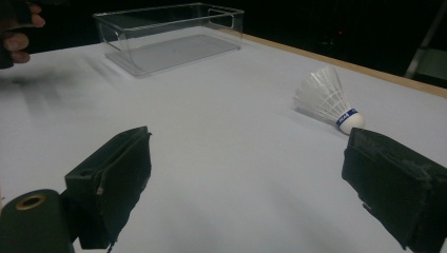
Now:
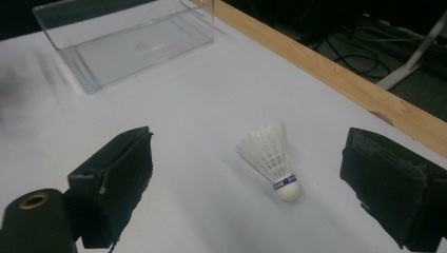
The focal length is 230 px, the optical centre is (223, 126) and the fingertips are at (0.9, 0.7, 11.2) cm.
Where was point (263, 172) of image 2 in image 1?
[322, 114]
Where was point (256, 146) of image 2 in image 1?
[312, 91]
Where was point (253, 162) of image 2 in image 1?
[311, 108]
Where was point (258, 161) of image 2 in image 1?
[316, 105]
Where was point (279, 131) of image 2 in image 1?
[329, 73]
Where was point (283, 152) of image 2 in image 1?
[338, 91]
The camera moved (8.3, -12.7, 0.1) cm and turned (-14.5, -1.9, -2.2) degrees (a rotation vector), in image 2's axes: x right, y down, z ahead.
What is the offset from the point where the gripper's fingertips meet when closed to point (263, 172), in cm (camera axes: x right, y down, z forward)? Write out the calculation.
Same point in image 1: (322, 114)
Lens distortion: small
With the camera's turn undone = (322, 114) rotated by (14.5, 1.9, 2.2) degrees = (338, 57)
Shift in y = 57 − 172 = -115 px
Pixels from centre = 57 − 126 = -69 px
Depth = (focal length × move down − pixels from centre × move ahead) ÷ shift = (230 × (-12.7) − (-69) × 0.1) ÷ (-115) = (-2921 − (-6.9)) ÷ (-115) = -2914.1 ÷ (-115) = 25.3 cm
Right of the camera = (x − centre x) × depth ÷ focal length = (263 − 223) × 25.3 ÷ 230 = 4.4 cm
Down from the camera = (y − centre y) × depth ÷ focal length = (172 − 126) × 25.3 ÷ 230 = 5.1 cm
Offset = (right, down, depth) − fingertips = (4.4, 5.1, 25.3) − (0.9, 0.7, 11.2) = (3.5, 4.4, 14.1) cm
Between the fingers? no
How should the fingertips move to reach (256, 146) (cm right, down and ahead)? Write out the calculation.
Same point in image 1: (312, 91)
Lens distortion: small
With the camera's turn undone = (312, 91) rotated by (14.5, 1.9, 2.2) degrees = (330, 31)
Shift in y = 31 − 146 = -115 px
Pixels from centre = 31 − 126 = -95 px
Depth = (focal length × move down − pixels from centre × move ahead) ÷ shift = (230 × (-12.7) − (-95) × 0.1) ÷ (-115) = (-2921 − (-9.5)) ÷ (-115) = -2911.5 ÷ (-115) = 25.3 cm
Right of the camera = (x − centre x) × depth ÷ focal length = (256 − 223) × 25.3 ÷ 230 = 3.6 cm
Down from the camera = (y − centre y) × depth ÷ focal length = (146 − 126) × 25.3 ÷ 230 = 2.2 cm
Offset = (right, down, depth) − fingertips = (3.6, 2.2, 25.3) − (0.9, 0.7, 11.2) = (2.7, 1.5, 14.1) cm
Between the fingers? no
